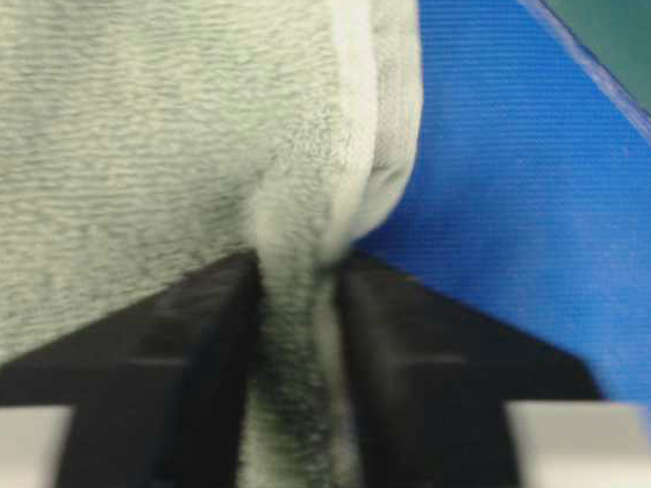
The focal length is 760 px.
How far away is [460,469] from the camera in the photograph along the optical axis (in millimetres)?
68

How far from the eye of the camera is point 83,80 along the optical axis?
0.489ft

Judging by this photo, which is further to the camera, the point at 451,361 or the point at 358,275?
the point at 358,275

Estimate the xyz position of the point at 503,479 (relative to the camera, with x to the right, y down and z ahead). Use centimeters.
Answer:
(1.6, 2.1, 6.7)

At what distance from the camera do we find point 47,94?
0.149m

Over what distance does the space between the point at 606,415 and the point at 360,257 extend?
0.073 metres

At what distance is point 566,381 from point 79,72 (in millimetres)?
112

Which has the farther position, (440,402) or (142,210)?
(142,210)

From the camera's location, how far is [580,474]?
2.63 inches

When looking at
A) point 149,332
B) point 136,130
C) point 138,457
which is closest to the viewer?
point 138,457

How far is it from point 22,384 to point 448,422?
0.149 ft

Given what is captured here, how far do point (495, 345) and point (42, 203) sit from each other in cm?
9.9

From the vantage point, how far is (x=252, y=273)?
0.137m

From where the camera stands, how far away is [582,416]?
0.074 metres

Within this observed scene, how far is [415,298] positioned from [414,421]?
0.040 meters

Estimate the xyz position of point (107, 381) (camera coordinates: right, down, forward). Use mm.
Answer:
(-24, 15, 81)

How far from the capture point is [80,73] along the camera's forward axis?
0.490 ft

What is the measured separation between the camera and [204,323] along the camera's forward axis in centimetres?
10.3

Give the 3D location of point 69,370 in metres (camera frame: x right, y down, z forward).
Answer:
(-0.029, 0.014, 0.084)

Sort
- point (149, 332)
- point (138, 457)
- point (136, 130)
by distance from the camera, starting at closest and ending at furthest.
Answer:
point (138, 457) < point (149, 332) < point (136, 130)

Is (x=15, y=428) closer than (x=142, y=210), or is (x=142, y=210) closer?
(x=15, y=428)

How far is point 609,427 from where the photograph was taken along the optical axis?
7.1cm
